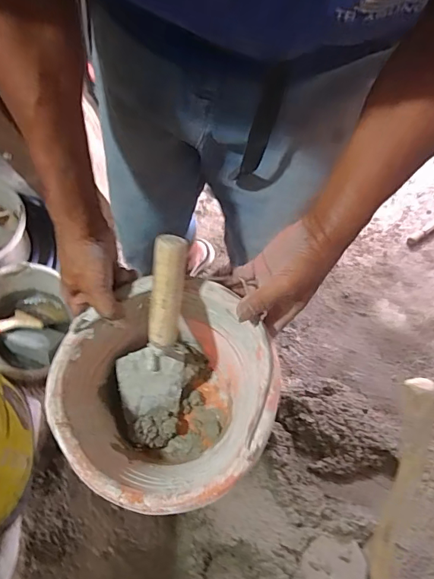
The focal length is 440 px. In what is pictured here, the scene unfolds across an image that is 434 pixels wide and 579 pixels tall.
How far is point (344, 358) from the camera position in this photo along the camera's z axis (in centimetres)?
113.5

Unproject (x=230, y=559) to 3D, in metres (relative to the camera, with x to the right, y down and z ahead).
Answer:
(0.031, 0.614, 0.901)

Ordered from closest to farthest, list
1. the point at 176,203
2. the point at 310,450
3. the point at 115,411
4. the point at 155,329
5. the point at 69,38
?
the point at 69,38
the point at 155,329
the point at 115,411
the point at 176,203
the point at 310,450

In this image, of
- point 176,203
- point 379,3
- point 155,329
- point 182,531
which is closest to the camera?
point 379,3

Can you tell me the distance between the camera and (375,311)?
121.3 centimetres

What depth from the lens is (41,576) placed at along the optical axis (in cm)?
85.8

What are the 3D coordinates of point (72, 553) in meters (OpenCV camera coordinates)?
(-0.332, 0.610, 0.891)

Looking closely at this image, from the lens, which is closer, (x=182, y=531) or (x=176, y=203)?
(x=176, y=203)

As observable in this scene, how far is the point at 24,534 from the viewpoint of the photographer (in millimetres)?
885

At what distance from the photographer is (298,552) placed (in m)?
0.90

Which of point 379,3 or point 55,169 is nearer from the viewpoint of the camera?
point 379,3

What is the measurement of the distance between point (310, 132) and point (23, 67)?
1.066 ft

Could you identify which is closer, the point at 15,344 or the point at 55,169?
the point at 55,169

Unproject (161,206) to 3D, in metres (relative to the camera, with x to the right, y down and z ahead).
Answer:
(-0.084, -0.105, 0.663)

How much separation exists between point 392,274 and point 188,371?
861mm

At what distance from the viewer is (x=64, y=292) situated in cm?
49.7

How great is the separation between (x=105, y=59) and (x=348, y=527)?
989mm

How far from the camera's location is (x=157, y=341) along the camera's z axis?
51.3cm

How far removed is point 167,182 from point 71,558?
83.2cm

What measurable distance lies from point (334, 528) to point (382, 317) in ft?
1.81

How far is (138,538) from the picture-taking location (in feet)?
2.96

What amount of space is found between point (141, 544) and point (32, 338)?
0.54m

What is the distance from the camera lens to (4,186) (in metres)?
1.16
